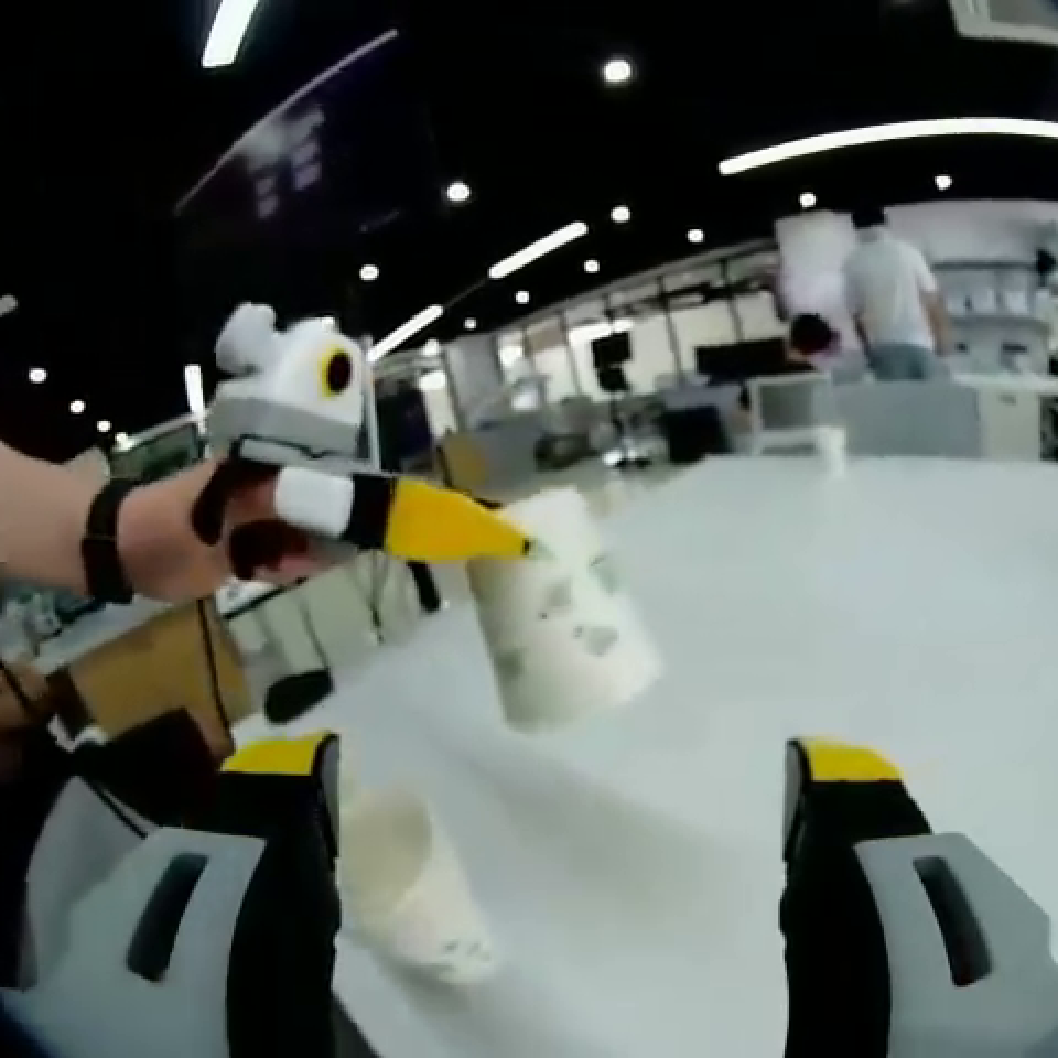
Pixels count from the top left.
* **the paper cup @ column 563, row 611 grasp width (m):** 0.06
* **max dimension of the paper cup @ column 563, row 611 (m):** 0.08
